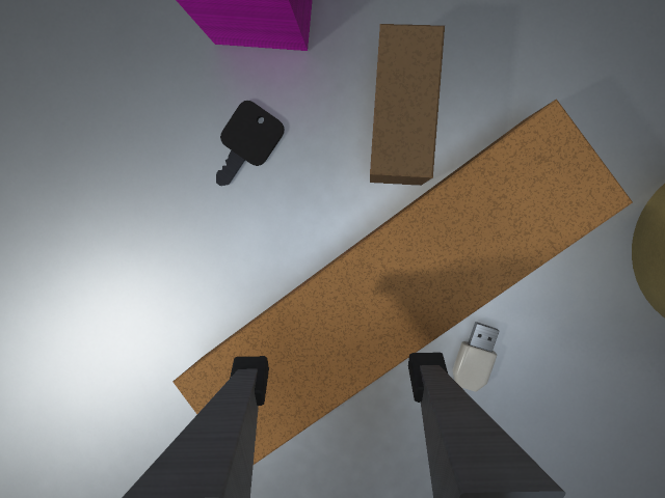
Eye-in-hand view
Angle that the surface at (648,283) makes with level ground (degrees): 89
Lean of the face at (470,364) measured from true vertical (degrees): 90
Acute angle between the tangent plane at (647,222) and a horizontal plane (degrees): 89
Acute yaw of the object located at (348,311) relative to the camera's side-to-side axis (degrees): 37
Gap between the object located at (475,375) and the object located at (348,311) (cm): 1.6
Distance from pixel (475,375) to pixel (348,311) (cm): 8.1
